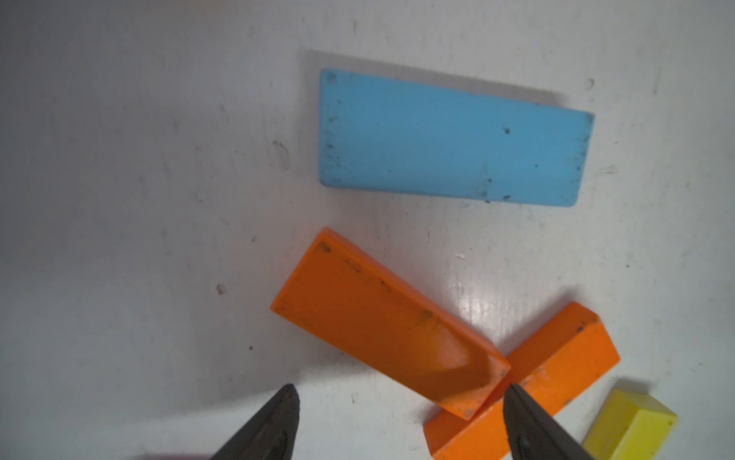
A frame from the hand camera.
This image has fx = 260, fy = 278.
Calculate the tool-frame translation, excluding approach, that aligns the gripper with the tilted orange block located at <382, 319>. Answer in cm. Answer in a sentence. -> Go 0.2 cm left and 2.7 cm up.
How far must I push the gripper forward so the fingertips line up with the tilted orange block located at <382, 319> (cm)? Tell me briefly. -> About 0.6 cm.
